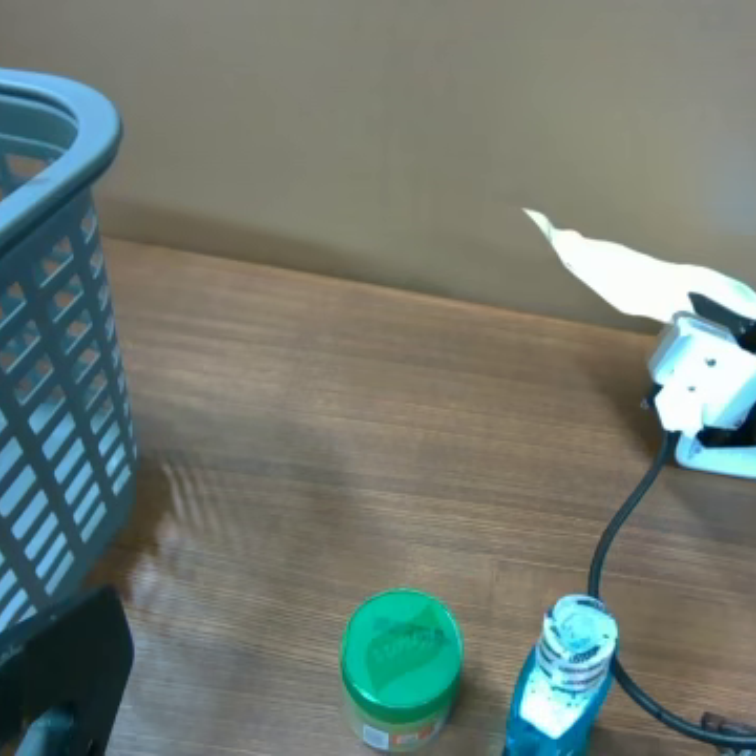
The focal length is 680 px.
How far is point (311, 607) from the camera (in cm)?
46.0
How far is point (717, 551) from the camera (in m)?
0.526
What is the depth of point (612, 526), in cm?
52.3
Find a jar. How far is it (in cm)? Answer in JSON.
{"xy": [400, 654], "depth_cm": 36.1}
